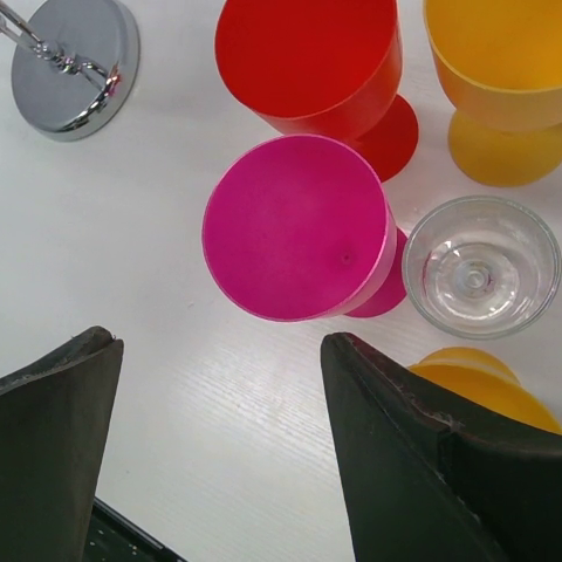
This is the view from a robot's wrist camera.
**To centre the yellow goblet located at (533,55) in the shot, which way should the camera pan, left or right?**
right

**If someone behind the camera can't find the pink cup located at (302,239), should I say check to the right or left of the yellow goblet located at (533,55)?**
left

